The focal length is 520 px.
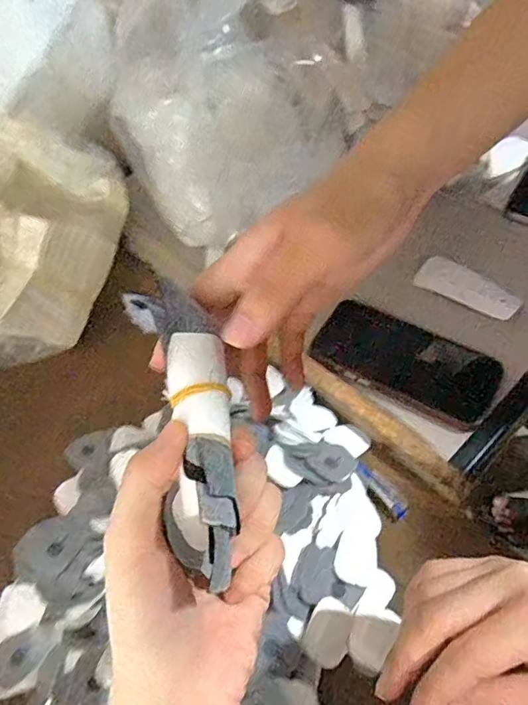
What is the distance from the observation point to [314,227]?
0.227m

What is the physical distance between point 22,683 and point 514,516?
1.005m

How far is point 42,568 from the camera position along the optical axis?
0.374 m

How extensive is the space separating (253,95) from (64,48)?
0.222 metres

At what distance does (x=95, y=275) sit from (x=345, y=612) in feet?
1.225

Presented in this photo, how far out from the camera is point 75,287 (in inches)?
19.69

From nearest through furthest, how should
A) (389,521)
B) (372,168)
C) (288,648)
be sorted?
1. (372,168)
2. (288,648)
3. (389,521)

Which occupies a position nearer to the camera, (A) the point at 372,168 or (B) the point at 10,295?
(A) the point at 372,168

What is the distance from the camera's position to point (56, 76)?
0.575m

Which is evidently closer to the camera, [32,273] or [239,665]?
[239,665]

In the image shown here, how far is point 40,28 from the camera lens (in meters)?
0.547

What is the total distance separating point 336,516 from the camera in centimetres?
39.3

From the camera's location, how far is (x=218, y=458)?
0.716 feet

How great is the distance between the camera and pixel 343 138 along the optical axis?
17.60 inches

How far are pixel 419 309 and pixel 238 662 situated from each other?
0.395 meters

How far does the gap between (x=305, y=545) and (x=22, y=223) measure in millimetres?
368

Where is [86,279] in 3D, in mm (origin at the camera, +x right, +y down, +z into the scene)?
(-173, -71, 506)

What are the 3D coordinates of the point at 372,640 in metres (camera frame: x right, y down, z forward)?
(0.074, 0.196, 0.353)

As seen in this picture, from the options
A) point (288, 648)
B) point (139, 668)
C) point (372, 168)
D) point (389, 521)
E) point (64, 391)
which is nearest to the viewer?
point (139, 668)

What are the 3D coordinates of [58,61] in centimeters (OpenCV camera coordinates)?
(-22.6, -31.9, 57.0)

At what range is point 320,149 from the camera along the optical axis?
0.449 m

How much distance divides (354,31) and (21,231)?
0.400 m

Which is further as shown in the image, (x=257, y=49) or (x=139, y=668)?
(x=257, y=49)
